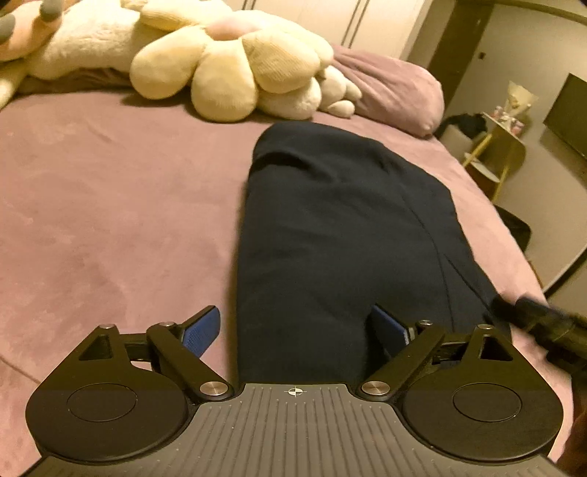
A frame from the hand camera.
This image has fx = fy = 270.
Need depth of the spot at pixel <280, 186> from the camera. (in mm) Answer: approx. 240 mm
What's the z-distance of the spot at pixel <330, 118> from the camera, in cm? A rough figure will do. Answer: approx. 69 cm
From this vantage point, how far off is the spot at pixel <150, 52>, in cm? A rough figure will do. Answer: approx. 44 cm
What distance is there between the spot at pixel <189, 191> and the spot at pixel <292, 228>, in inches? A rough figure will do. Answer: approx. 8 in
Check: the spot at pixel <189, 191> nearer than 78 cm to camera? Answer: yes
